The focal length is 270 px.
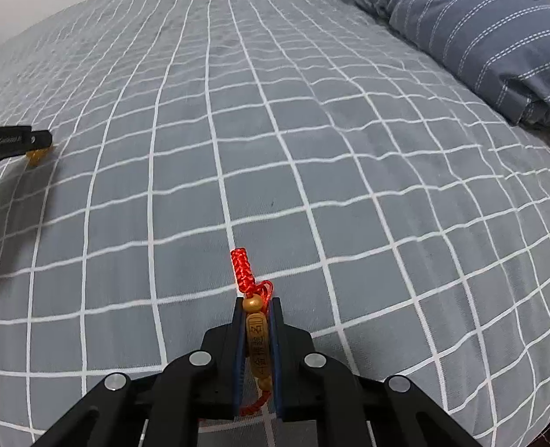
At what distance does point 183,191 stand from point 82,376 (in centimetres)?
13.0

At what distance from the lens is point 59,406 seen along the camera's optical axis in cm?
8.8

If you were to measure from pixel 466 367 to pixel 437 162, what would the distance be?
0.159 m

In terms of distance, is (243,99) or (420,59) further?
(420,59)

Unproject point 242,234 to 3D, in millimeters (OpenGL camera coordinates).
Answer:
(-19, -6, -155)

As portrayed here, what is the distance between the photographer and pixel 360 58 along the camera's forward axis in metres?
0.292

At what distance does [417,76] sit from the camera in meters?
0.268

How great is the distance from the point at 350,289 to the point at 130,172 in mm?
167

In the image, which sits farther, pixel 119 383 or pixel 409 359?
pixel 409 359

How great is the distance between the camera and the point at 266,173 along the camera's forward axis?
178mm

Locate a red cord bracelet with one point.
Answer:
[256, 337]

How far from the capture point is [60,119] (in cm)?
22.7

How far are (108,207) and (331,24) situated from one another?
49.0cm

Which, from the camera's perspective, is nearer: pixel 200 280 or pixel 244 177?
pixel 200 280

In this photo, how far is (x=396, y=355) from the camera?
0.394 feet

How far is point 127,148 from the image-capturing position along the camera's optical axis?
190mm

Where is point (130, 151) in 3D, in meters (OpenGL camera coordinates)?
(-0.112, 0.058, -0.187)

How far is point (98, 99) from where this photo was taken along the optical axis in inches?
9.49
